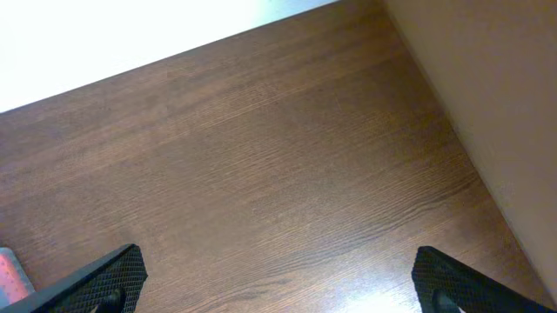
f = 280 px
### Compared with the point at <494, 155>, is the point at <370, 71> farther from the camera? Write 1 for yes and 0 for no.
1

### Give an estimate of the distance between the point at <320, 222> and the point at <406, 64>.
13.1in

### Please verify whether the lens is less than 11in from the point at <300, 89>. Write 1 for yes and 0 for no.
0

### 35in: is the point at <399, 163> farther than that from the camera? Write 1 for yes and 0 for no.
0

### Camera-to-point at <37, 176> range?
17.0in

